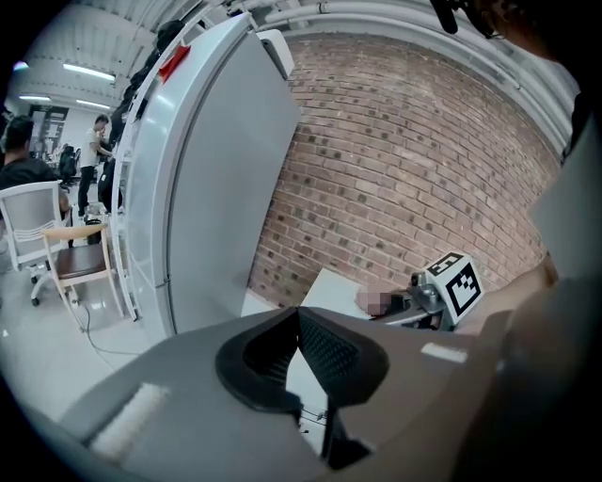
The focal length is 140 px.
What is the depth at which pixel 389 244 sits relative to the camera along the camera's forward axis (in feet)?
2.065

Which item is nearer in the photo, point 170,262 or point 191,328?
point 170,262

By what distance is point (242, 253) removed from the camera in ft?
2.249

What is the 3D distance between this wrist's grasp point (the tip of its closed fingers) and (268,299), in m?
0.911

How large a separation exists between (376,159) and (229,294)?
1046 mm

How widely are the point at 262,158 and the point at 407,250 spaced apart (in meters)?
0.796

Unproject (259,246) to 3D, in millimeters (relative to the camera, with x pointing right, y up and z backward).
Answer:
(-250, -47, -881)

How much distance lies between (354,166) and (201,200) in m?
0.676

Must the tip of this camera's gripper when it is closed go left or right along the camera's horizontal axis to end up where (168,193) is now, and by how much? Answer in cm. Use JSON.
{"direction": "left", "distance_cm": 32.7}

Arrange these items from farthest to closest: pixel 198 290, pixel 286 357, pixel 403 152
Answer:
pixel 403 152 → pixel 198 290 → pixel 286 357

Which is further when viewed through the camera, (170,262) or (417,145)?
(417,145)

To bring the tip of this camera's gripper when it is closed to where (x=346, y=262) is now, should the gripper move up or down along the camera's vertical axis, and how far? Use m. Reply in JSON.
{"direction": "down", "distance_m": 0.069}

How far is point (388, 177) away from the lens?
0.591 m

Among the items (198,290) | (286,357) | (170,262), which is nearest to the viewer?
(286,357)

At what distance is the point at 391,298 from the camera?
0.707ft

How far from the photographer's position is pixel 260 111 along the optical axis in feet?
1.285

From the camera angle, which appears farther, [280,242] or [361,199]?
[280,242]

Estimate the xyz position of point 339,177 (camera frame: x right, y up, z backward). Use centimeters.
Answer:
(20.6, 31.2, -67.2)

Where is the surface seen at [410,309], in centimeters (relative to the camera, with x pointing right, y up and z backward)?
(16.1, -10.1, -16.0)

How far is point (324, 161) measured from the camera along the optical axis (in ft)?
2.242

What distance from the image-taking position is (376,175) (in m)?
0.609

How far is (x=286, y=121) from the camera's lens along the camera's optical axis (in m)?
0.542

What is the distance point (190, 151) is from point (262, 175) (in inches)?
13.35

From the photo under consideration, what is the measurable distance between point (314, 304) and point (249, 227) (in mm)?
452

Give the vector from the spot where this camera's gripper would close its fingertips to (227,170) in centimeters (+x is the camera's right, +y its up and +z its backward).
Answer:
(-24.0, 27.4, -29.7)

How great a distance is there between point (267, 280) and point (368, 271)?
2.004ft

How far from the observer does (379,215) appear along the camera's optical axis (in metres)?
0.631
